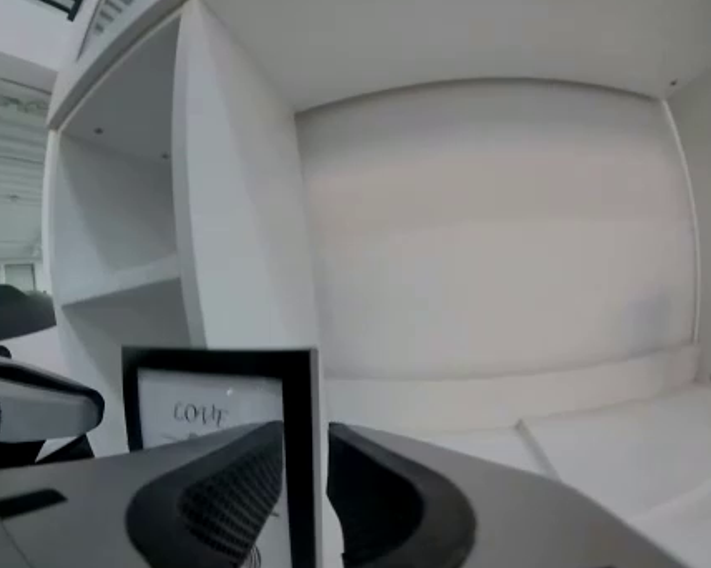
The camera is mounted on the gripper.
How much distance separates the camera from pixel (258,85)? I'd say 23.8 cm.
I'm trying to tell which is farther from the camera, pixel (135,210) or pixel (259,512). Pixel (135,210) is the farther one.
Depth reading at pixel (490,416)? That's 32.6 cm.
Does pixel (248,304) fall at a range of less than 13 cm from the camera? no
